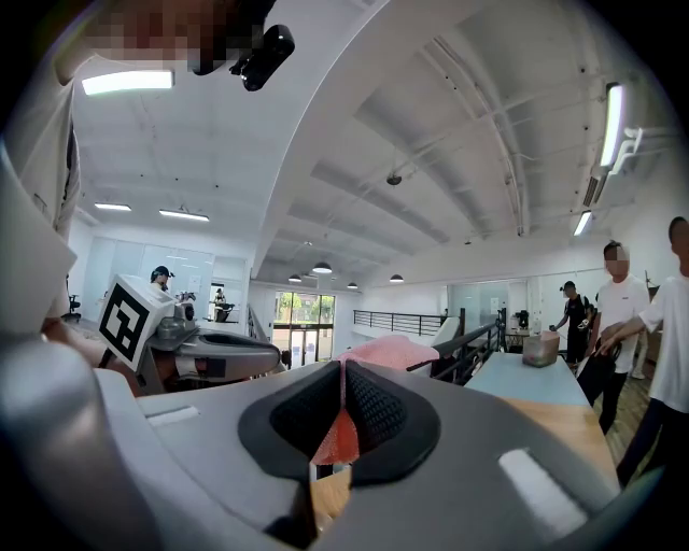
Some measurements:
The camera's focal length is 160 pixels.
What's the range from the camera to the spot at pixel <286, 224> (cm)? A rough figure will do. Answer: 475 centimetres.
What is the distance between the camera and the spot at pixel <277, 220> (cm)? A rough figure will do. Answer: 178 centimetres.
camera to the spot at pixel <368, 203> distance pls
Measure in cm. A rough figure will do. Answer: 383 centimetres.
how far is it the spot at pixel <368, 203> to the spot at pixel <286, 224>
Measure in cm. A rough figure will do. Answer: 257 centimetres.
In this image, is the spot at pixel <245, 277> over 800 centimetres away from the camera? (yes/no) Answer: No.
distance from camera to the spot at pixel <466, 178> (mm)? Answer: 2440 millimetres.
